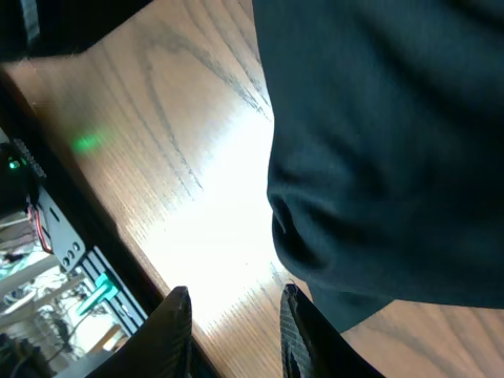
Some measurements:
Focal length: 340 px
[INFO] the black cloth at 421,85 offset from gripper (L/R): Right: 71 mm
[INFO] the black cloth at 421,85 depth estimate: 129 mm
